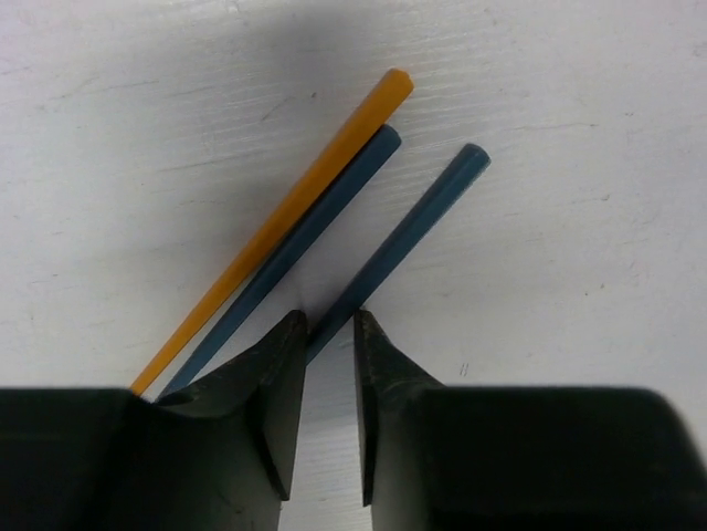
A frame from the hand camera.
- Depth reading at the surface at (380, 228)? A rough figure will do. Write numbers in words.
- thirteen centimetres
- the surface at (645, 280) or the surface at (80, 167) nearer to camera
- the surface at (80, 167)
- What's the 3D distance the surface at (80, 167) to the surface at (474, 373)? A rough figure will do. Write numbers in words.
- fifteen centimetres
